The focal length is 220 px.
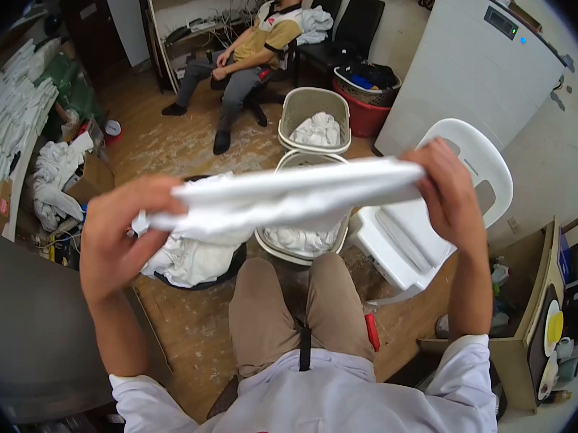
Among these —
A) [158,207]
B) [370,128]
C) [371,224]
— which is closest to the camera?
[158,207]

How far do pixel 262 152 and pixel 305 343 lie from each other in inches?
45.12

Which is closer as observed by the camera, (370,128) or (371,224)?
(371,224)

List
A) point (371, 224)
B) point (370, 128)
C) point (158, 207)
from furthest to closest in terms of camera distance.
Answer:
point (370, 128) > point (371, 224) > point (158, 207)

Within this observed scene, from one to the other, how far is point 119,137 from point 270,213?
81.00 inches

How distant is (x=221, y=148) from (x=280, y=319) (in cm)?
114.4

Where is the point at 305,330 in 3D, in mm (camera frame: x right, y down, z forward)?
(42, 286, 505)

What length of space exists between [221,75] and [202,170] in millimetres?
601

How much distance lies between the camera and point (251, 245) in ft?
3.568

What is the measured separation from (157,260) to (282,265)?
2.000 ft

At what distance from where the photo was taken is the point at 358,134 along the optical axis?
1.466m

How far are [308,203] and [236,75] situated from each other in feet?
3.805

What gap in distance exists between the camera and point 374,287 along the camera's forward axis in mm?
1027

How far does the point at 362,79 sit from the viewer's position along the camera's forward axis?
1.067 m

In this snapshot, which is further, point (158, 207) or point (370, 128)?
point (370, 128)

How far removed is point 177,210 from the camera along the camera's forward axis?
5.69 inches

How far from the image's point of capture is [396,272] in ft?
2.265

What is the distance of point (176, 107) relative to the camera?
4.978 feet

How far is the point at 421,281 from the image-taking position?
63.9cm

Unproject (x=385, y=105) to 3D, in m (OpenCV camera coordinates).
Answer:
(0.627, -0.734, 1.221)

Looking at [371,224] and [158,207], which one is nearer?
[158,207]

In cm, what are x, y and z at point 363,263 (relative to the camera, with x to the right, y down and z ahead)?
(38.5, 24.0, 108.3)

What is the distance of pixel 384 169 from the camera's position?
0.557 ft
